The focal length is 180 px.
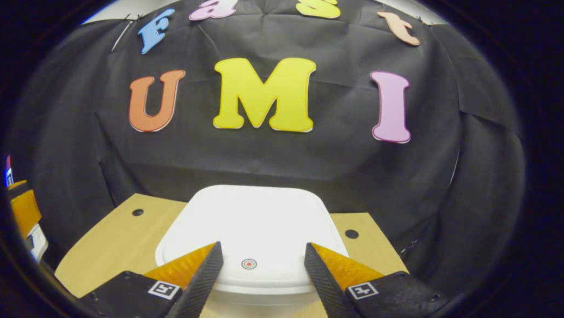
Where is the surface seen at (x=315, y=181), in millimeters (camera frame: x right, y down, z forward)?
(122, 91, 615)

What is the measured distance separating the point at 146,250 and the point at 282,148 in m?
0.596

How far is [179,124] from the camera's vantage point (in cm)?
55.9

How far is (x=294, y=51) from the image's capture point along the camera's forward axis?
1.671 feet

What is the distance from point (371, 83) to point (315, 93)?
0.720 feet

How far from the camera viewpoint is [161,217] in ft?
1.670

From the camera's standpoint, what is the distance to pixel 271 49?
0.509 metres

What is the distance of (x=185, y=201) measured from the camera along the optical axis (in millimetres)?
647

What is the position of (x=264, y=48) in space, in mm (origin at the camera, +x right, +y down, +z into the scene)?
(-48, -460, 508)

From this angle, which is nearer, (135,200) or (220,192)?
(220,192)

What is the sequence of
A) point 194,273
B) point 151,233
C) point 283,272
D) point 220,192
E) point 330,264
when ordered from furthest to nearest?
point 151,233 > point 220,192 > point 283,272 > point 330,264 > point 194,273

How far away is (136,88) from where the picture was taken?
51.3cm

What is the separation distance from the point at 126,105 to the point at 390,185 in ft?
4.074

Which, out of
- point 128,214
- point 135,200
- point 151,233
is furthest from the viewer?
point 135,200

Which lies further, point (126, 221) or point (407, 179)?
point (407, 179)

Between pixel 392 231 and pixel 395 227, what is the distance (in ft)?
0.090

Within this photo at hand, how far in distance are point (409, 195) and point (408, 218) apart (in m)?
0.147

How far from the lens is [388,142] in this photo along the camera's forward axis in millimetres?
550

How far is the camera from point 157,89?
527 millimetres

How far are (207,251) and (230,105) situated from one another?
544 millimetres

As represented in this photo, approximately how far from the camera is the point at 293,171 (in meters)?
0.605

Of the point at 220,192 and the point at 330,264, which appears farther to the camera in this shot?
the point at 220,192

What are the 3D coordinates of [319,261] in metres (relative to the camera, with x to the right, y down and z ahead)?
(0.031, 0.087, 0.109)
